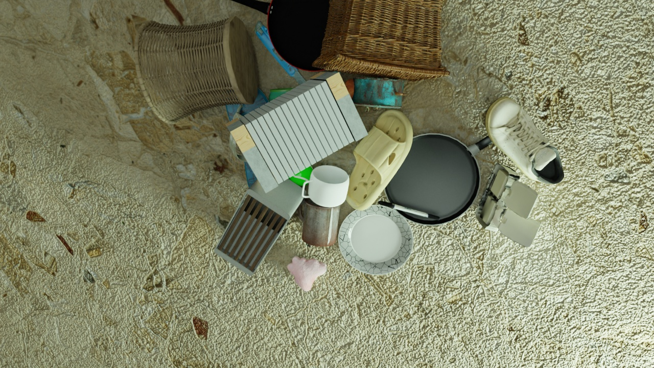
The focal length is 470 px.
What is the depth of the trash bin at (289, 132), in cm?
100.6
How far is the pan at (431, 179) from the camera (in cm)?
110.4
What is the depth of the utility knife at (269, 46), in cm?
111.2
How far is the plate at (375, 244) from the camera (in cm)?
119.3
